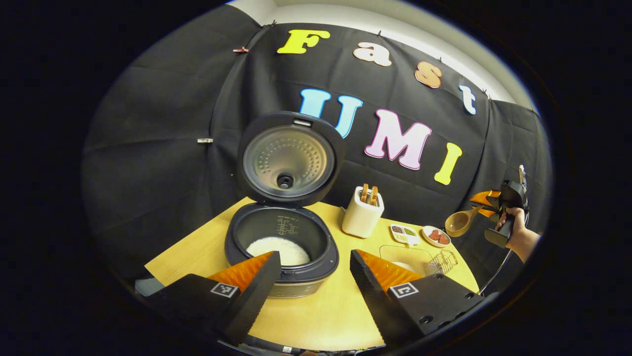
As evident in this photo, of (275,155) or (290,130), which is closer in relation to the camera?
(290,130)

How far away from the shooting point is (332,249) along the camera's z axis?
29.6 centimetres

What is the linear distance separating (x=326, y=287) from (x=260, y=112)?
92.0 cm

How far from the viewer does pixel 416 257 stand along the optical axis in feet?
1.567

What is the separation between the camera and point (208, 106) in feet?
2.086

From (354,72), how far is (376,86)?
15.4 cm

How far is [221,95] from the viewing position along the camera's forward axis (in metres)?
0.686

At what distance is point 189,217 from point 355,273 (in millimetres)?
996

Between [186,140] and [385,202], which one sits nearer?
[186,140]

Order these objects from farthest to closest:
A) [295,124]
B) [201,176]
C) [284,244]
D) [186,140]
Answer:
1. [201,176]
2. [186,140]
3. [284,244]
4. [295,124]

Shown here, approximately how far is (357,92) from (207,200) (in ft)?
3.779

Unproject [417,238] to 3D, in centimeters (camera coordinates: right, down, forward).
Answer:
(49.5, 31.7, 61.1)

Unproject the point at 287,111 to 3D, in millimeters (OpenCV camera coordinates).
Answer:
(-55, -148, 269)

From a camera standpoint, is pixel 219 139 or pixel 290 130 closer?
pixel 290 130

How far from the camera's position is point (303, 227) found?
39.3cm

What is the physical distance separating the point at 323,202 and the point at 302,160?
498 mm

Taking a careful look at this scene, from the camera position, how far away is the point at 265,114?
0.269 meters

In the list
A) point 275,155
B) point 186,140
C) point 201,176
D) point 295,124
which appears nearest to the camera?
point 295,124

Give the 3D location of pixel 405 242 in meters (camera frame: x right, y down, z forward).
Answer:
(0.395, 0.306, 0.570)

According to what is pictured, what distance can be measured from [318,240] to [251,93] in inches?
35.92

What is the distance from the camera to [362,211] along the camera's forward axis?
542mm

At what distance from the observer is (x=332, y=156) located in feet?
1.108

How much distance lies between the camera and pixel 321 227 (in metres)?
0.351
